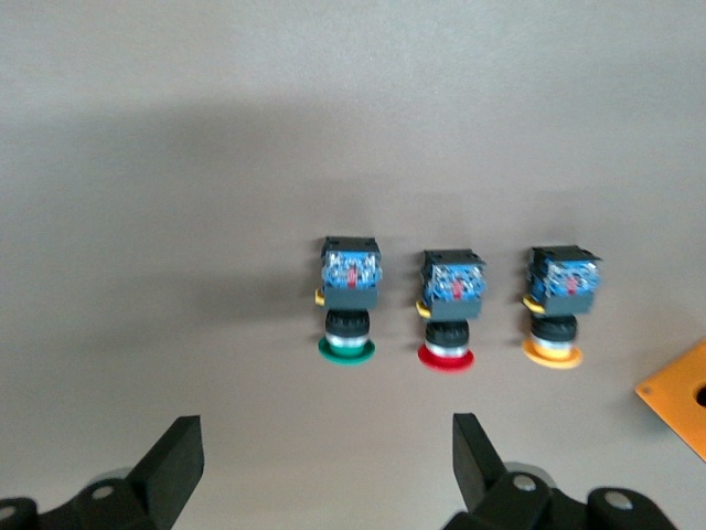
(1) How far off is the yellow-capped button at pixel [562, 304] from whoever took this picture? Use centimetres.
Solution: 27.0 centimetres
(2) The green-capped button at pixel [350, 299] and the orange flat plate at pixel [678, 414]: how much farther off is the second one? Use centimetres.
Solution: 4.5 centimetres
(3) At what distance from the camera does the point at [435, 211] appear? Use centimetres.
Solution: 26.9 centimetres
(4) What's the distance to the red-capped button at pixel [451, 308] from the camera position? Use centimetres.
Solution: 26.7 centimetres
